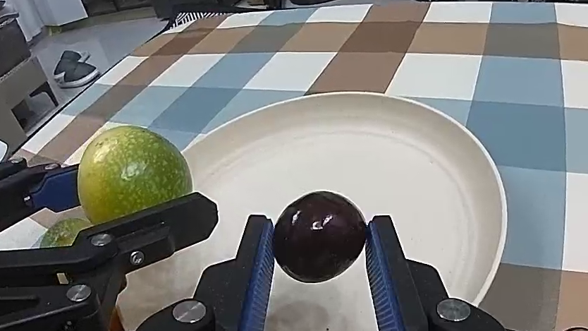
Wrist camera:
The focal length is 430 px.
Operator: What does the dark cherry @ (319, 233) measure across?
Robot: Somewhere near 2.8 centimeters.
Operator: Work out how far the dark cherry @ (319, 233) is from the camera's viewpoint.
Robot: Close to 11.3 centimeters.
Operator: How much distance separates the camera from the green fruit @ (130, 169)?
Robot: It's roughly 14.9 centimeters from the lens.
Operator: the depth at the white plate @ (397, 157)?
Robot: 24.5 centimeters.
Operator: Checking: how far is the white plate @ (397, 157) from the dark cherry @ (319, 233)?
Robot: About 14.0 centimeters.
